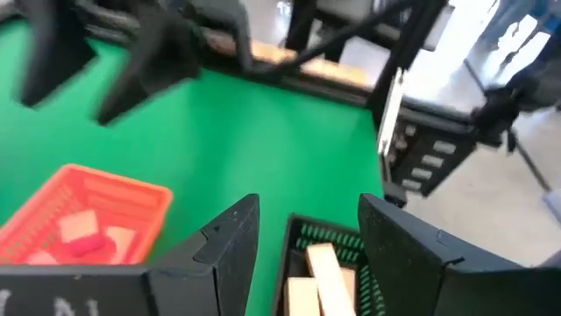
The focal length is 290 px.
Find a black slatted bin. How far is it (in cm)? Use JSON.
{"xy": [308, 231], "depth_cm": 31.2}
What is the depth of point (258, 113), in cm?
49.7
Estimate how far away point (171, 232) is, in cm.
32.1
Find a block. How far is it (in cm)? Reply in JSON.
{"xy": [322, 262], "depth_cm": 29.9}
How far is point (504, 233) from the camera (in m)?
1.542
